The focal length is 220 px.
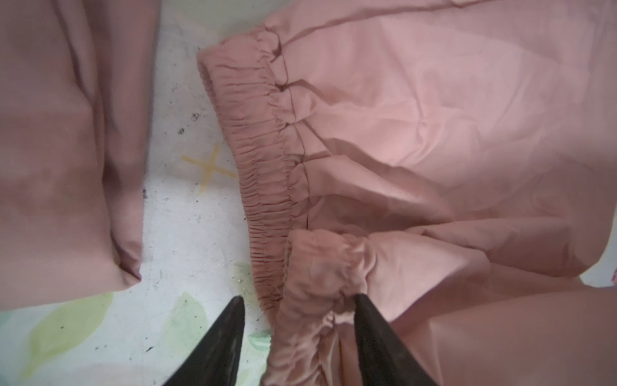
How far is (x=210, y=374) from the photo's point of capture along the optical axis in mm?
61

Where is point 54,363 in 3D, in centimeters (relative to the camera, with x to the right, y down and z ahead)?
(-15.1, 10.2, 13.3)

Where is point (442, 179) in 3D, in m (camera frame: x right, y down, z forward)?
(0.113, -0.005, 0.173)

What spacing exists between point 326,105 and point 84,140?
0.121 metres

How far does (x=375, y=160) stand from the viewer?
152mm

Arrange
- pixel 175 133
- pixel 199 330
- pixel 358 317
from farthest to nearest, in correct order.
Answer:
pixel 199 330 → pixel 175 133 → pixel 358 317

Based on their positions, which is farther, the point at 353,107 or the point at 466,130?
the point at 466,130

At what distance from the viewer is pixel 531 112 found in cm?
18.0

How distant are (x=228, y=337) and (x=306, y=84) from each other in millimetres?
123

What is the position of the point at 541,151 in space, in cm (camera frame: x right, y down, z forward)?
(22.0, -3.0, 19.7)

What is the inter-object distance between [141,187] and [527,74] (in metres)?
0.280

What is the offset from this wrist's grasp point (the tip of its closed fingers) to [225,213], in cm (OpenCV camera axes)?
(-5.1, -3.3, 5.4)

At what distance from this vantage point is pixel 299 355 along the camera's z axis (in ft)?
0.343

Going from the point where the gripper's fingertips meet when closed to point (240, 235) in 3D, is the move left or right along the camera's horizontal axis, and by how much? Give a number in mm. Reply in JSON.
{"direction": "left", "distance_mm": 43}

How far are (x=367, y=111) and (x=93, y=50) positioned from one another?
14.2 cm

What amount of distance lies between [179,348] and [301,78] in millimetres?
195

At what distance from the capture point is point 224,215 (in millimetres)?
148

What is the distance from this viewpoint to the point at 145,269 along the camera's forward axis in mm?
139

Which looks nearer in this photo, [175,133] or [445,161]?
[175,133]

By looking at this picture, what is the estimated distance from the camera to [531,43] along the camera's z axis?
159 mm

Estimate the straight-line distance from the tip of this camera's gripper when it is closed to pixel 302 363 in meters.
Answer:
0.032

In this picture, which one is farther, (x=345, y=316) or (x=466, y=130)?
(x=466, y=130)

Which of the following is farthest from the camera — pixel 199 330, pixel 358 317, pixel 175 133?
pixel 199 330

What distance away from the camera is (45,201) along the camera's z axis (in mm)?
90

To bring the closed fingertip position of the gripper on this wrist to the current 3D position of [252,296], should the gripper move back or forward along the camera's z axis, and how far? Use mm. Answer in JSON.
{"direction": "forward", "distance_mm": 75}

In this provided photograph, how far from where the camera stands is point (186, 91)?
126 mm

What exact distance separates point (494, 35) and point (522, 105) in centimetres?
6.3
